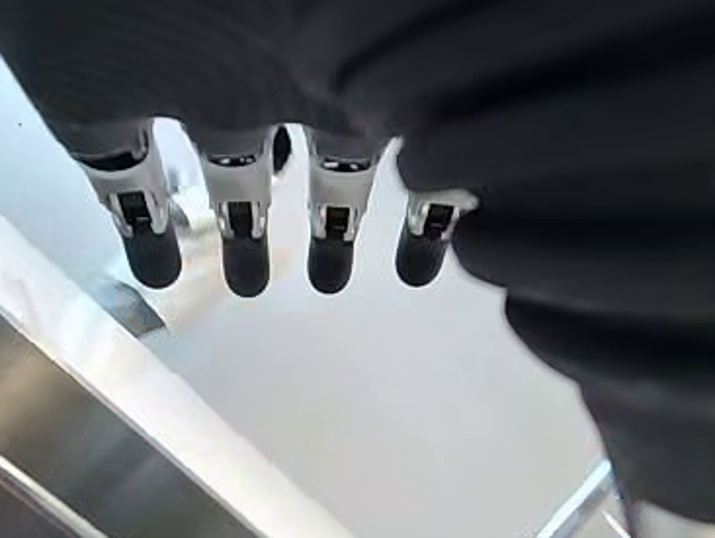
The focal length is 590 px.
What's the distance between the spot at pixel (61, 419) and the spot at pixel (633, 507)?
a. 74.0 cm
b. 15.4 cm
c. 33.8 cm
c

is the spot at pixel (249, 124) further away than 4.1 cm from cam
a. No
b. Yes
b

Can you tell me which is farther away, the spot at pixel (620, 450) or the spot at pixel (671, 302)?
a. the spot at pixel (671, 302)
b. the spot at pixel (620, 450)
b

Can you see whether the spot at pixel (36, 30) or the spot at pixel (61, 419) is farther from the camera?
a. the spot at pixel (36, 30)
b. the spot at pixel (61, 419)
b

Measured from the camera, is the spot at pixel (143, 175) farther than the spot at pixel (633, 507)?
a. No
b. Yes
b

